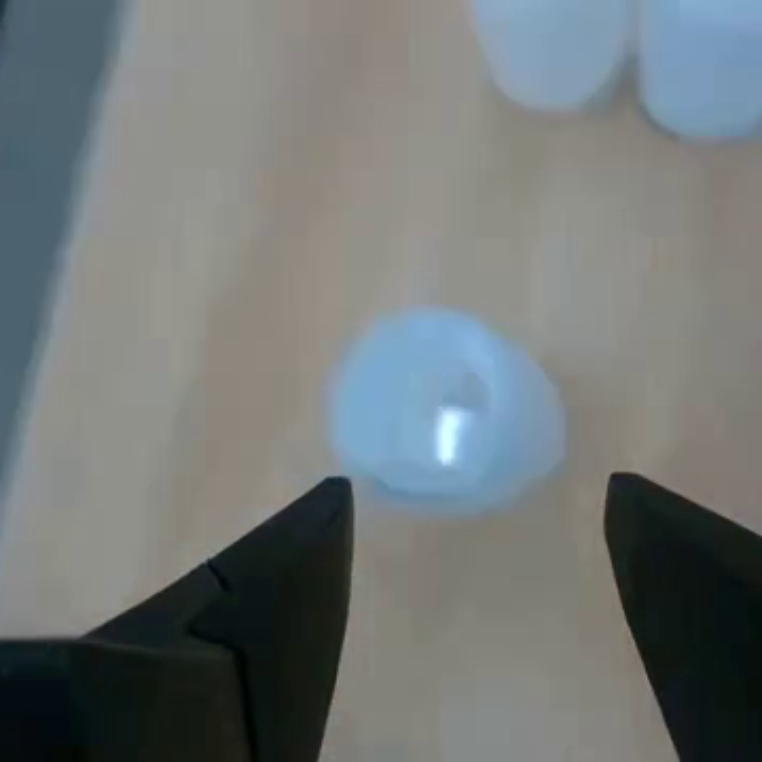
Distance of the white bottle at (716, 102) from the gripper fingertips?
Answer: 0.100 m
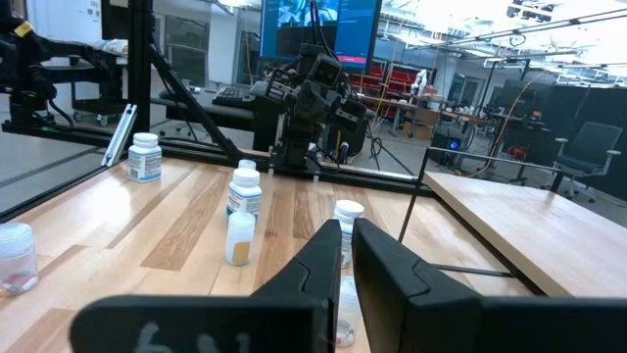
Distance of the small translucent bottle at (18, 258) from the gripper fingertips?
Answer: 0.318 m
